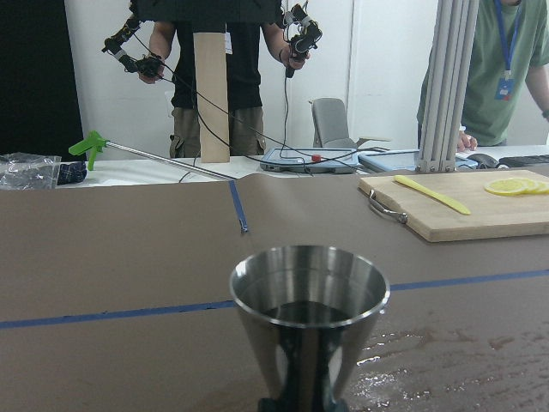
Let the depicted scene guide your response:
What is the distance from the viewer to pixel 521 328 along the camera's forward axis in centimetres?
32.0

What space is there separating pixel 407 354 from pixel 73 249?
1.223ft

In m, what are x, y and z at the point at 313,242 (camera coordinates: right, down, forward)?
(0.046, 0.041, 0.475)

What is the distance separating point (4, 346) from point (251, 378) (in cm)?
19.1

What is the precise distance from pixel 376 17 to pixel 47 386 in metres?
2.706

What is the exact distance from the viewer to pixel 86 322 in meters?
0.328

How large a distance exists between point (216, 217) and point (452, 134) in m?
0.476

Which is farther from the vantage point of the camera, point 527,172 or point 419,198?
point 527,172

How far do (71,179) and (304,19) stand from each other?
32.80 inches

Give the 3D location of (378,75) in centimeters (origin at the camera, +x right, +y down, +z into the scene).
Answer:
(68.3, -87.6, 262.5)

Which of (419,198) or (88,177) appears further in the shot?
(88,177)

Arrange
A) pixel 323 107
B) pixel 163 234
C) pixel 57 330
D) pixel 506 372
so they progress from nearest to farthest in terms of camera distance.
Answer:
pixel 506 372, pixel 57 330, pixel 163 234, pixel 323 107

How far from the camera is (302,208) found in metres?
0.589

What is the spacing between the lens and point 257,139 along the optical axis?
5.725 ft

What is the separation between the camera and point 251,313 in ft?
0.524

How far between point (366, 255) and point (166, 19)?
102.4 cm

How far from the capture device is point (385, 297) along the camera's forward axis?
0.552ft

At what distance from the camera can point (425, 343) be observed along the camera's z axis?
0.303m

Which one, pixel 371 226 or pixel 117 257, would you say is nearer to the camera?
pixel 117 257

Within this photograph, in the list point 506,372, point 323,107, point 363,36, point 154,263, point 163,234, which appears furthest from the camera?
point 363,36

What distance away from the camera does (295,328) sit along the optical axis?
15.3cm

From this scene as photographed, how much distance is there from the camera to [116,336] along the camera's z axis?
12.24 inches

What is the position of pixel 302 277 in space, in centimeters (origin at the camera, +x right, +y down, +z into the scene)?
(1.4, 3.6, 20.5)
